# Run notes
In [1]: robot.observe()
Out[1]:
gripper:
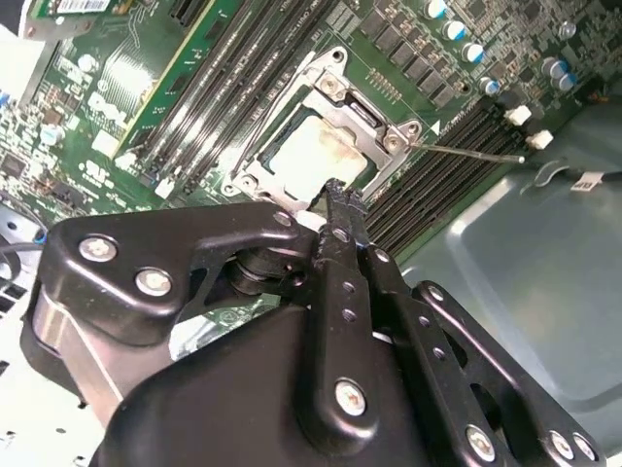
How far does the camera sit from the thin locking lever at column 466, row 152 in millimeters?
213mm
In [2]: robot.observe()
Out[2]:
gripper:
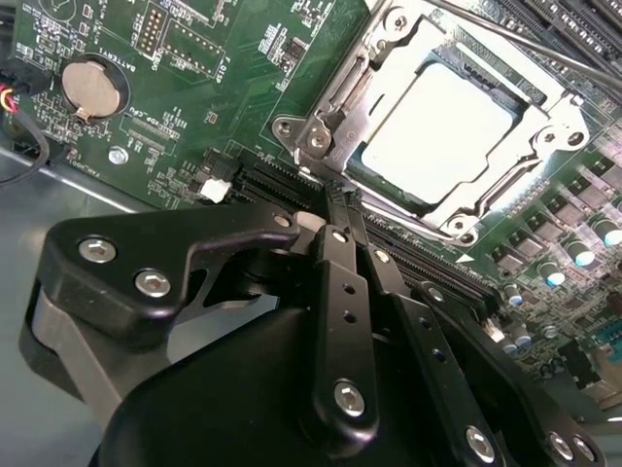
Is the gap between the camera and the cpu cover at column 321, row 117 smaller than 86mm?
no
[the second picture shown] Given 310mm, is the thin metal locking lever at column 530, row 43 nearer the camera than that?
yes
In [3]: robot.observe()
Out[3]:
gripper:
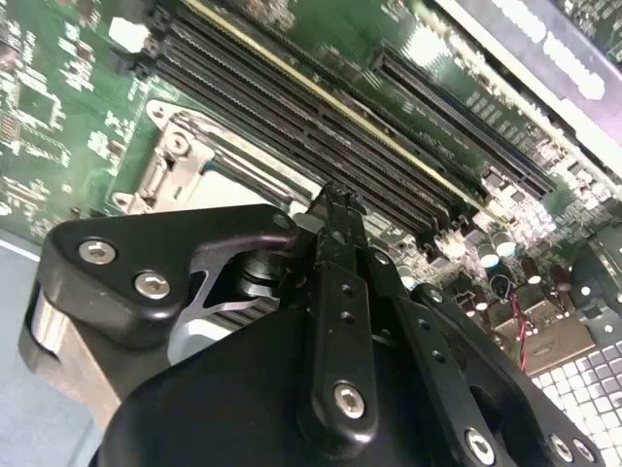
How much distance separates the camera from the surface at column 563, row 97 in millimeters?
72mm
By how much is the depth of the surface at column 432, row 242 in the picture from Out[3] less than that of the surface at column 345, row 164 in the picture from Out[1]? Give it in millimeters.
40mm
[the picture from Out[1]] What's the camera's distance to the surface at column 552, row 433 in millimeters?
82mm
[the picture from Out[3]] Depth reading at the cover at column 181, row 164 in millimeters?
164mm
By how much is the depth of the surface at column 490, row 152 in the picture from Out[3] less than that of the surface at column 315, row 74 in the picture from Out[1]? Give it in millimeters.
48mm
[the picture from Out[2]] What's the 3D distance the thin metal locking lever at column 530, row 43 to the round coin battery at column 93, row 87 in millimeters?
150mm
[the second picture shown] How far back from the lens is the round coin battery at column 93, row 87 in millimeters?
135mm
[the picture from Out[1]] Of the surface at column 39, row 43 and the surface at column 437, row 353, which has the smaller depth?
the surface at column 437, row 353
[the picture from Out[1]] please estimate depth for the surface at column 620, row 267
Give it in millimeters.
151mm
